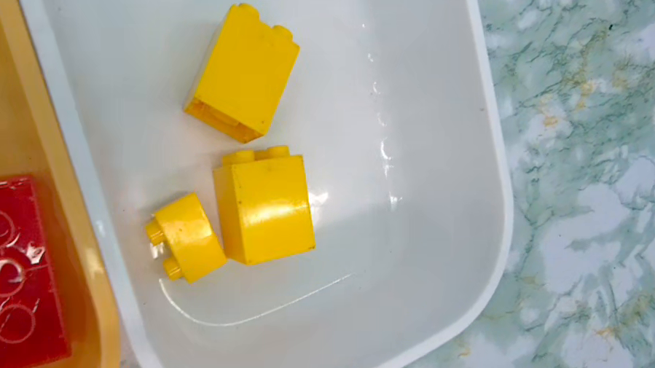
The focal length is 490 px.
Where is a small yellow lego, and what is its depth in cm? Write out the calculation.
Pixel: (237, 95)
Edges: (208, 57), (283, 91)
Size in the image = sqrt((283 - 208)^2 + (91 - 57)^2) = 82 px
True size: about 3.2 cm
Distance from the camera = focal length * true size / size in the image = 490 * 3.2 / 82 = 19.1 cm
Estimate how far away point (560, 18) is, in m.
0.308
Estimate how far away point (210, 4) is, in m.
0.218
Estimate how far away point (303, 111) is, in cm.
23.8
